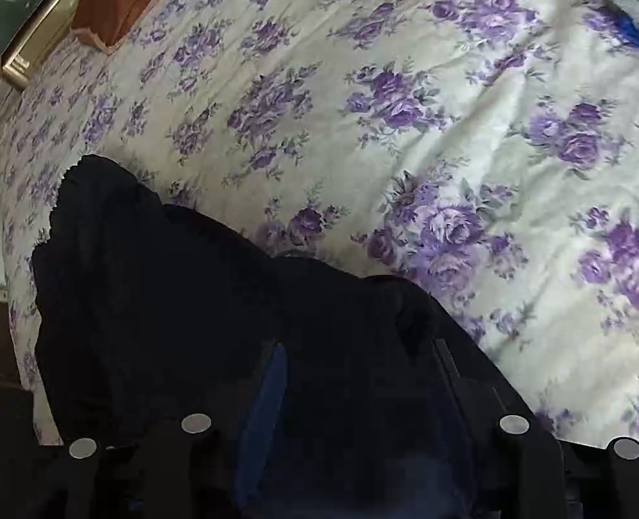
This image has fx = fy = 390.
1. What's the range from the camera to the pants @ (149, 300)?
21.1 cm
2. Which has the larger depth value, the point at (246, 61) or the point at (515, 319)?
the point at (246, 61)
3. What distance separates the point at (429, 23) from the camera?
21.4 cm
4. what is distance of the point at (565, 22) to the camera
17.9 cm
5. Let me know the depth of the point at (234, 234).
21.7 cm
